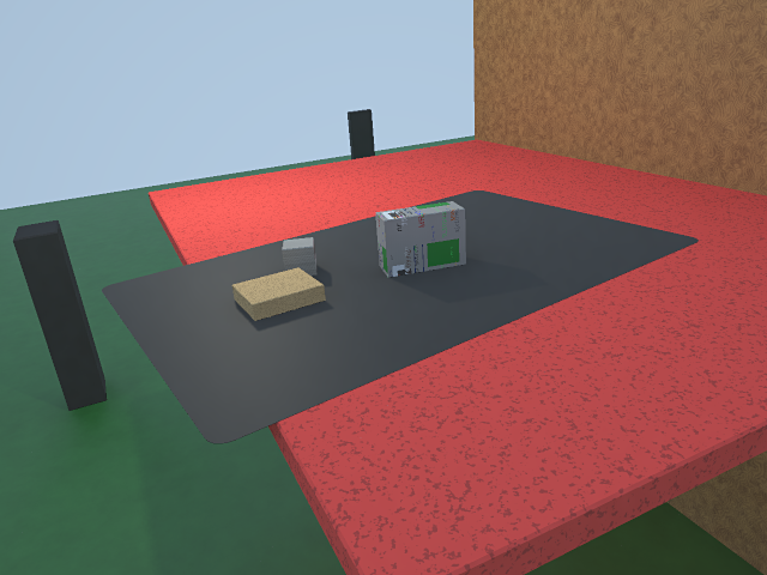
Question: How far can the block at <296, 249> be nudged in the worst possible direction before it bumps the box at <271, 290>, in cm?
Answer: 1.7

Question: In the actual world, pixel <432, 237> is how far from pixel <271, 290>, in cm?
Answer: 20.6

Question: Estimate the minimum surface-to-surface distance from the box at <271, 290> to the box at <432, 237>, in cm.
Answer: 9.1

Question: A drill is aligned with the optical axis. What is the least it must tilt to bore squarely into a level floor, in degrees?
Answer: 67

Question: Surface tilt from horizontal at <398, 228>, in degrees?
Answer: 90

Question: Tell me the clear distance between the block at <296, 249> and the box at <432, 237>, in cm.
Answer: 8.1

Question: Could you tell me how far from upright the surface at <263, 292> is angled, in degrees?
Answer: 90

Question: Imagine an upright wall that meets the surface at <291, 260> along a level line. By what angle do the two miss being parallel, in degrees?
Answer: 0

